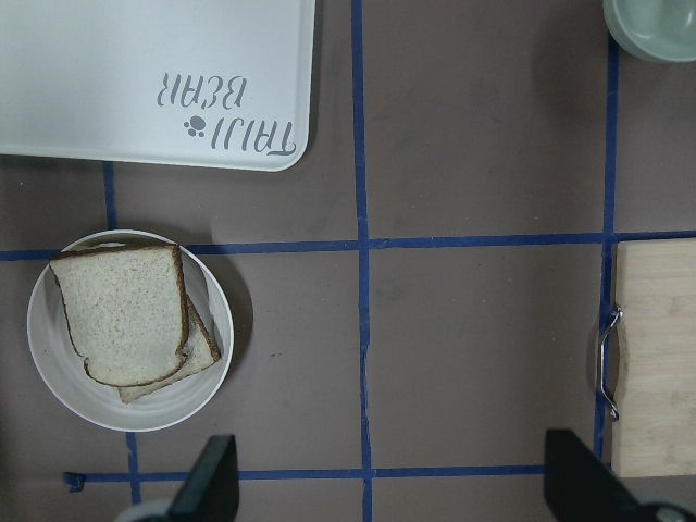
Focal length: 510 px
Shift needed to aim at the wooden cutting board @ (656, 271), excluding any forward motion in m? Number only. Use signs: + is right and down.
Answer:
[0.276, -0.013]
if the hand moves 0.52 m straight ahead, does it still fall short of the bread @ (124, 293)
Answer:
no
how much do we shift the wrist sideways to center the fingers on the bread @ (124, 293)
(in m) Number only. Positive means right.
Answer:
-0.219
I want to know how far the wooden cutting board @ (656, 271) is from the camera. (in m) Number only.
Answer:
0.476
